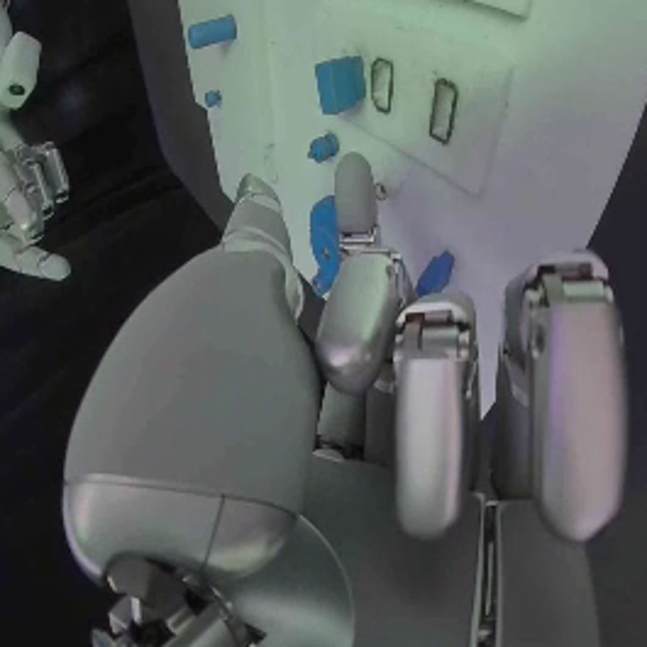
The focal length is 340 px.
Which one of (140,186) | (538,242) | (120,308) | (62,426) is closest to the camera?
(538,242)

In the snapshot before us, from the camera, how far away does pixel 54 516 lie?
483 millimetres

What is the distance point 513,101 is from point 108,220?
3.694ft

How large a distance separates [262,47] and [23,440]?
2.632 ft

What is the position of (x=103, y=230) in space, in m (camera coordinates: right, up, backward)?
(-0.693, 0.217, -0.893)

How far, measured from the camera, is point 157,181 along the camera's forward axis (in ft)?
3.26

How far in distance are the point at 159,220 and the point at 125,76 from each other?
36.9 cm

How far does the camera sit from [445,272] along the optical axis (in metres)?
0.18

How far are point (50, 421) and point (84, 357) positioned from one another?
0.15 meters

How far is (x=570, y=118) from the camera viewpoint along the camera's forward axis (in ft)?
0.31

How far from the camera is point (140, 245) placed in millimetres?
863

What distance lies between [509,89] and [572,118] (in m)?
0.03

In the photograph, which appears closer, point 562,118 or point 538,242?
point 562,118

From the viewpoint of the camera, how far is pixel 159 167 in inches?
39.01

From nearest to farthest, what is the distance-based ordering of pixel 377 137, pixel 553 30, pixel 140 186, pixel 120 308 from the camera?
pixel 553 30 → pixel 377 137 → pixel 120 308 → pixel 140 186

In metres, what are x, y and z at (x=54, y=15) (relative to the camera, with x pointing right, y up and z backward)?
(-0.689, 0.604, -0.517)

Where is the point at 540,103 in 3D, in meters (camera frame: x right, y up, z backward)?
(0.085, 0.064, -0.100)

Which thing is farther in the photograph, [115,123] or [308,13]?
[115,123]

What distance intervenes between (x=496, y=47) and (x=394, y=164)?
83mm

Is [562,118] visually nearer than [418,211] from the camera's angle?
Yes

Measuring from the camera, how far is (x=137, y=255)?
33.14 inches

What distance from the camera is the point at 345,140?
0.647ft

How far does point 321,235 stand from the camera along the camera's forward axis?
0.24 meters
